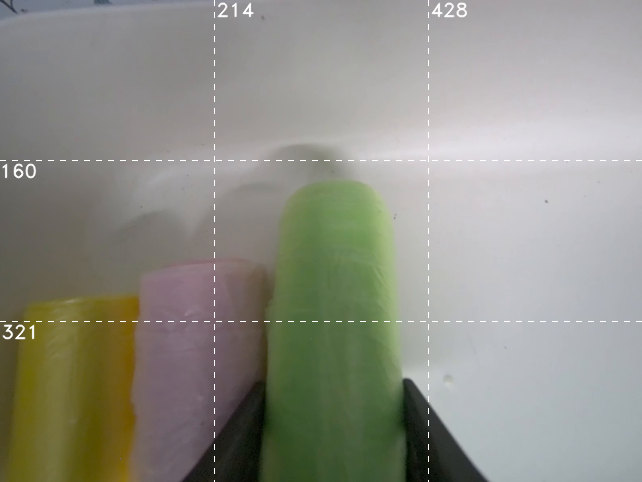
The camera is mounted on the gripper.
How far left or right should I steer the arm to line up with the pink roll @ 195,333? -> Left by 4.5 cm.
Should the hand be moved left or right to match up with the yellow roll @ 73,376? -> Left.
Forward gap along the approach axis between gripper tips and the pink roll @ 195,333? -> About 0.6 cm.
